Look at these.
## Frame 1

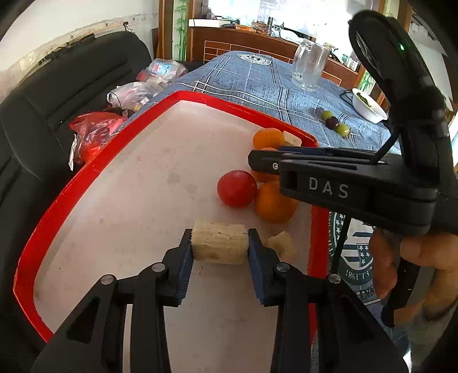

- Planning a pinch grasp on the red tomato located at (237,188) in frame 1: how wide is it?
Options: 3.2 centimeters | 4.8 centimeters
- 3.2 centimeters
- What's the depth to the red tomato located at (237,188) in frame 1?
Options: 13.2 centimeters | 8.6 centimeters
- 13.2 centimeters
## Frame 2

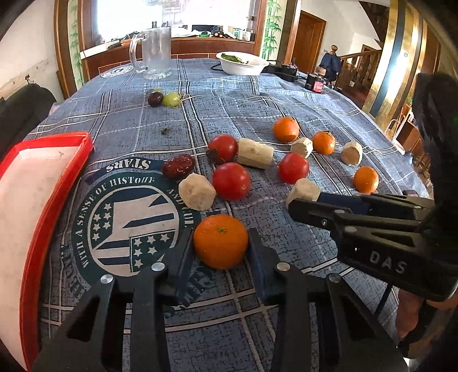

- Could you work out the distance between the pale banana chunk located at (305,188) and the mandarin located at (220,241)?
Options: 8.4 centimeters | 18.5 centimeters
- 8.4 centimeters
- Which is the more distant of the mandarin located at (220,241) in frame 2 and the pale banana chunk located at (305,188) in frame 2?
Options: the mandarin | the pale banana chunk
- the pale banana chunk
